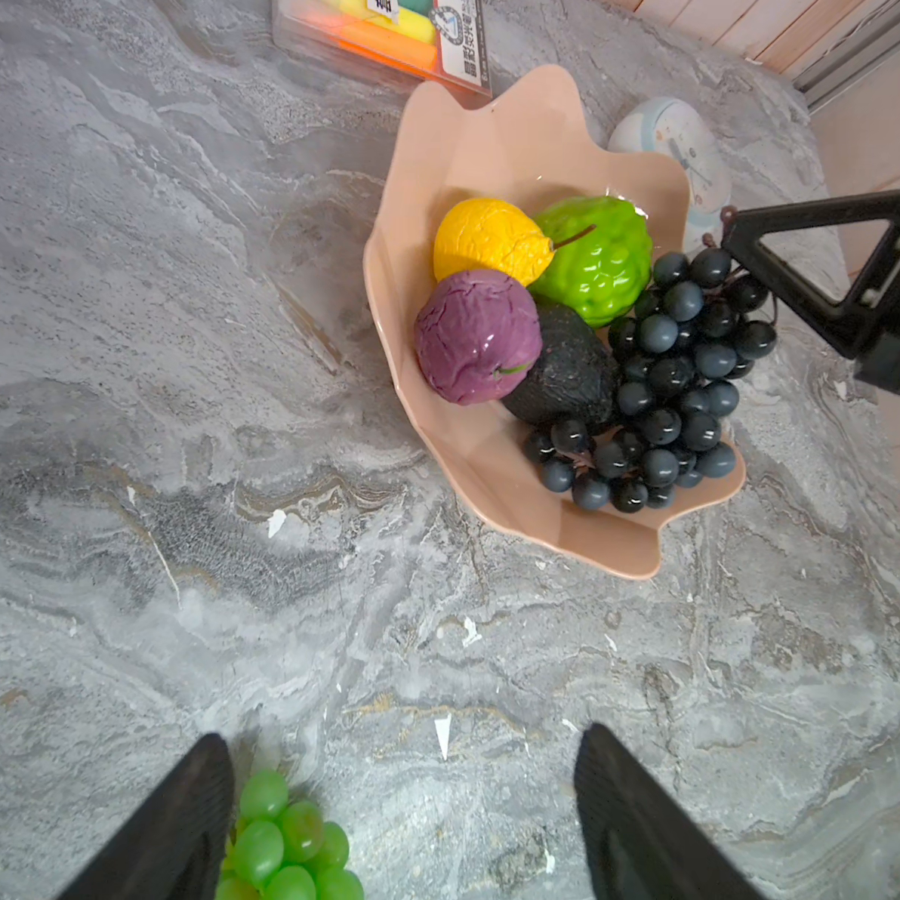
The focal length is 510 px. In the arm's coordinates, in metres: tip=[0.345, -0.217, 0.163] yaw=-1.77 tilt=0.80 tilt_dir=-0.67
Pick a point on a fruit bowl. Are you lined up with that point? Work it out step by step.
Fruit bowl: at (476, 125)
Going straight down, the gripper lands at: (257, 664)
Gap right in the image: about 0.090 m
Gap up in the image: about 0.253 m
Image right, in the arm's axes = (cos(yaw), sin(yaw)) = (cos(-1.77), sin(-1.77)) = (-0.198, -0.980)
Image up, in the arm's axes = (-sin(yaw), cos(yaw)) = (0.980, -0.198)
Move = gap right * image right + gap up * image up = 0.090 * (-0.198, -0.980) + 0.253 * (0.980, -0.198) = (0.230, -0.138) m
Goal = tip + move = (0.345, -0.217) + (0.230, -0.138) = (0.575, -0.355) m
Distance to move = sqrt(0.230^2 + (-0.138)^2) = 0.268 m
Lined up (within 0.02 m)? 0.268 >= 0.02, so no
